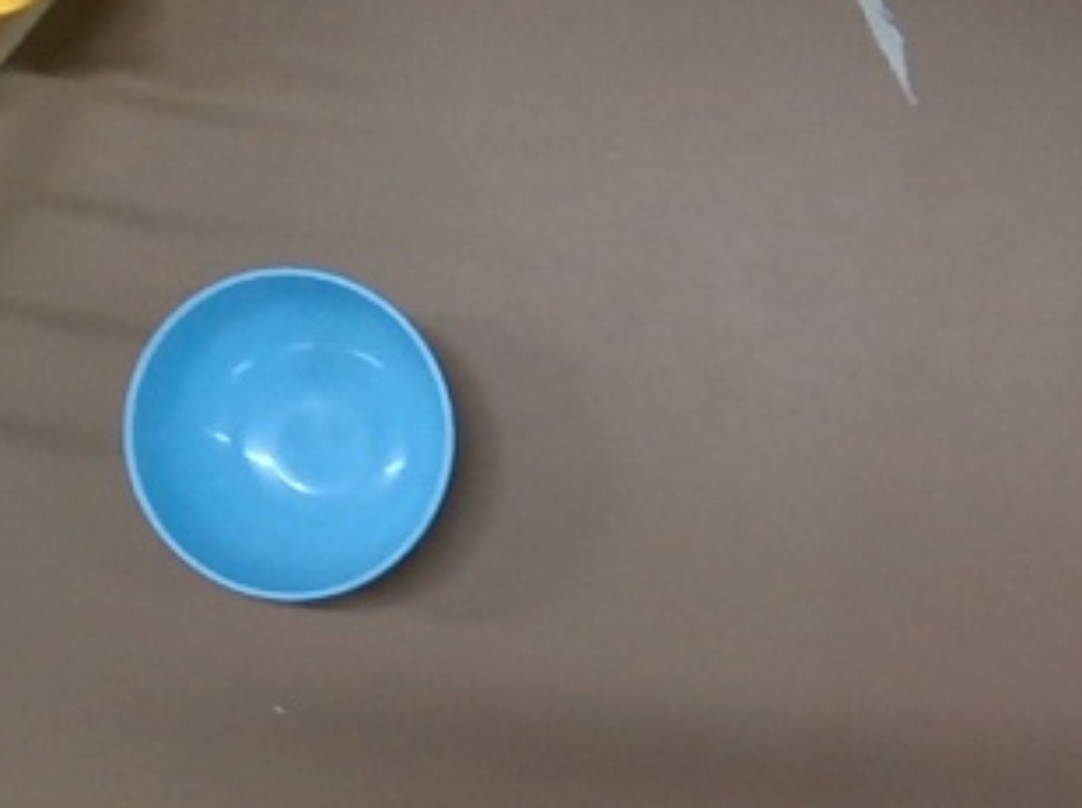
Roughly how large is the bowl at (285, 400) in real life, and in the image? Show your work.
True size: about 13.7 cm
Edge pixels: (288, 267), (288, 599)
Apparent size = 599 - 267 = 332 px
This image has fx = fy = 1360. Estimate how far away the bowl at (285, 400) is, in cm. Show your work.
Distance from the camera = focal length * true size / apparent size = 1360 * 13.7 / 332 = 56.1 cm
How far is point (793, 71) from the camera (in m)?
0.588
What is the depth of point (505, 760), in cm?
60.7
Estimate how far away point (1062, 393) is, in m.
0.593
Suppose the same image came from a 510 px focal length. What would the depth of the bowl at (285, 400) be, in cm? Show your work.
Distance from the camera = focal length * true size / apparent size = 510 * 13.7 / 332 = 21.0 cm
